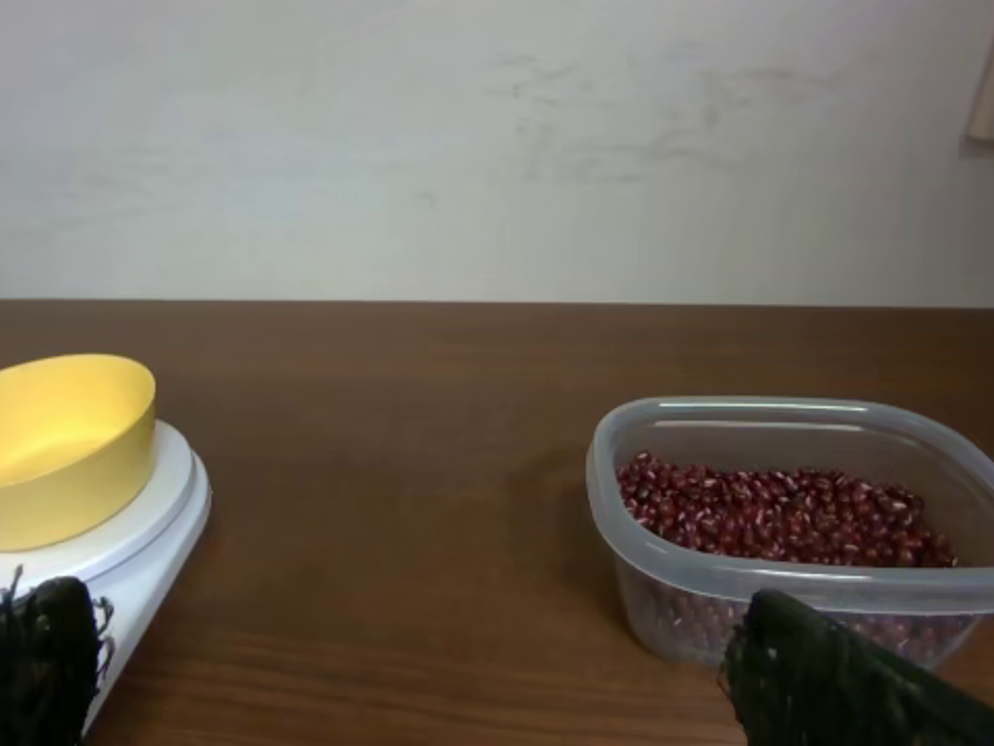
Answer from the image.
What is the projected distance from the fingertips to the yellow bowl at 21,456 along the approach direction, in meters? 0.241 m
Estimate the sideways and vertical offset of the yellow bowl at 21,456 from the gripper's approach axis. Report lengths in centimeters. Left by 22.2 cm and down by 12.4 cm
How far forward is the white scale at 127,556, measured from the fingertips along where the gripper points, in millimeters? 176 mm
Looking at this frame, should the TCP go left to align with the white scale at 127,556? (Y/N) Y
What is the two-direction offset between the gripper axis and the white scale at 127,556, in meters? Left by 0.139 m and down by 0.137 m
